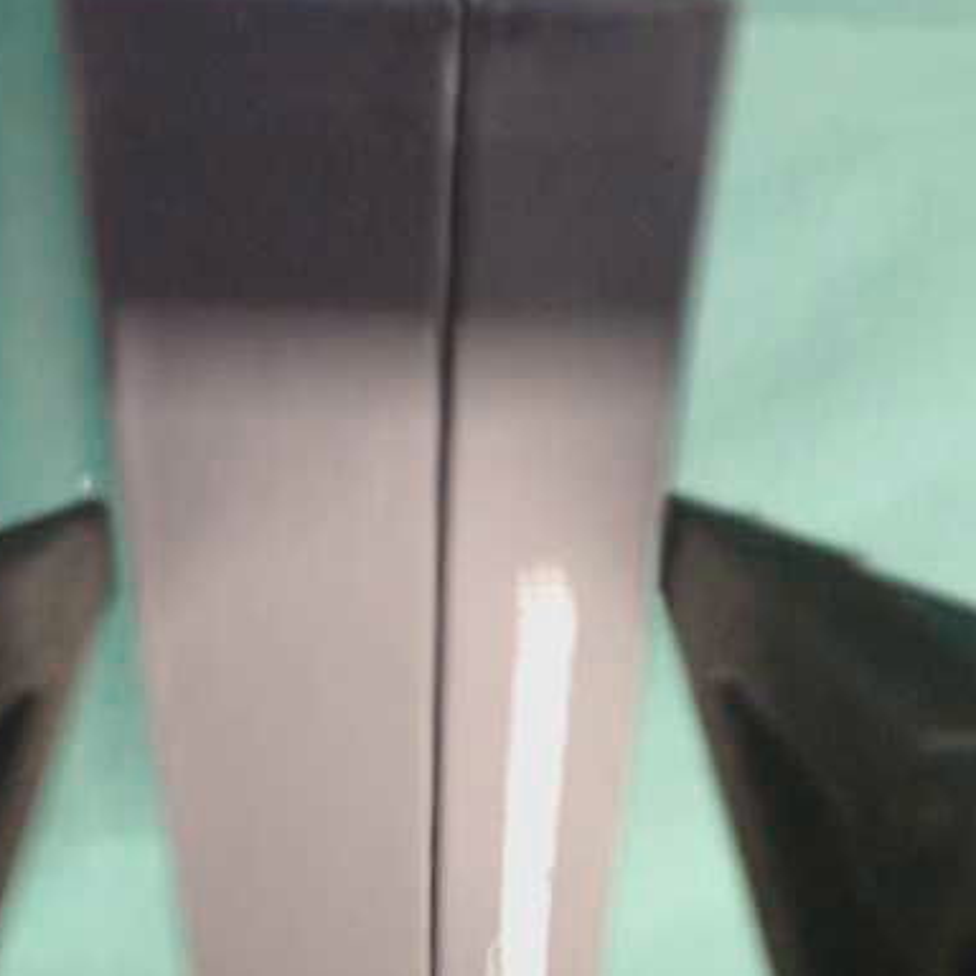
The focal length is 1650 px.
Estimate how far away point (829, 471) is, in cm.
27.6
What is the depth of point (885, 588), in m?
0.120
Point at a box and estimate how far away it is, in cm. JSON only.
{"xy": [395, 92], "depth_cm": 11.6}
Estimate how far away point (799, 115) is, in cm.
24.7
